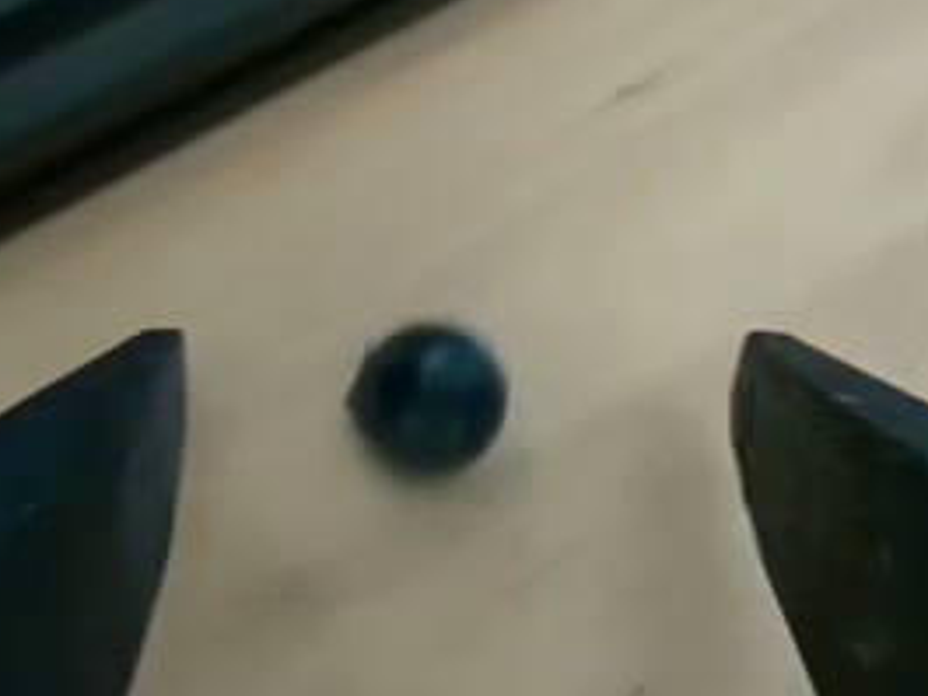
distance camera the small dark berry
I need it in centimeters. Spell it out. eleven centimetres
how wide is the small dark berry, more than 3 centimetres? no
